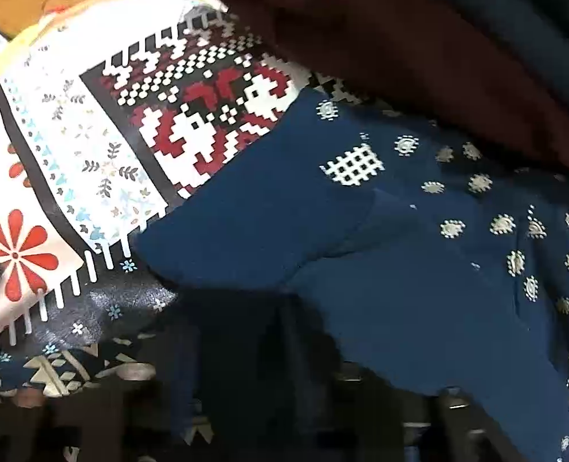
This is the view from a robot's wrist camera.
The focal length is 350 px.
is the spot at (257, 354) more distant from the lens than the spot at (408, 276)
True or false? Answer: false
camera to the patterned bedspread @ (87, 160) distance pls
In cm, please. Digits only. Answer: 13.5
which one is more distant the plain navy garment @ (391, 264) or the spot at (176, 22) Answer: spot at (176, 22)
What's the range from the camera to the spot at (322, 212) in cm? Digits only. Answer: 13.6
